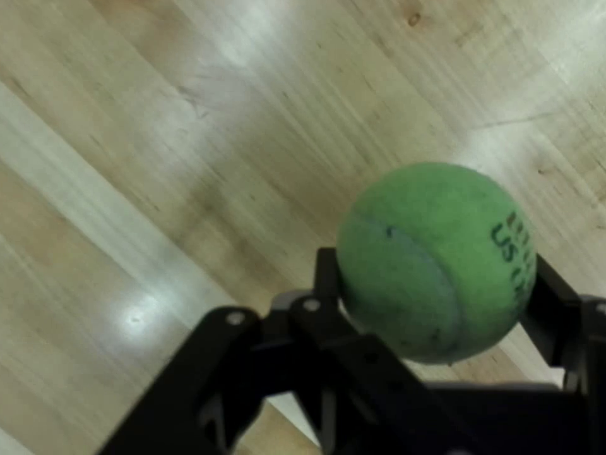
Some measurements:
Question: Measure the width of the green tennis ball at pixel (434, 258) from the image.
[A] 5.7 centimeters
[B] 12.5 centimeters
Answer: [A]

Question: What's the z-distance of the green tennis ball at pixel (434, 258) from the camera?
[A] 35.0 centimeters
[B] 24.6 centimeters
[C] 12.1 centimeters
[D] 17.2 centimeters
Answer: [C]

